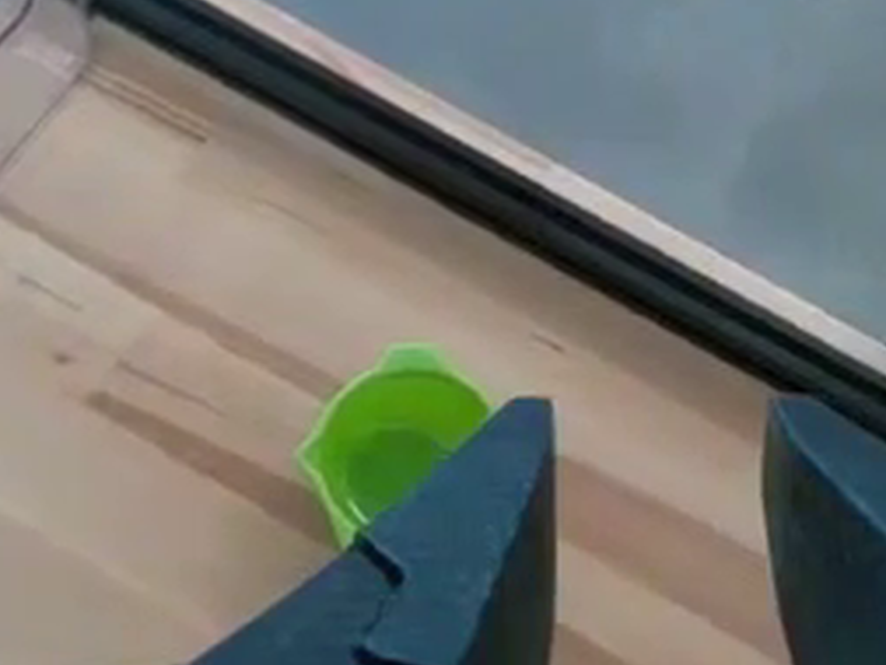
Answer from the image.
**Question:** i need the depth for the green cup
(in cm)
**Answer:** 40.0 centimeters

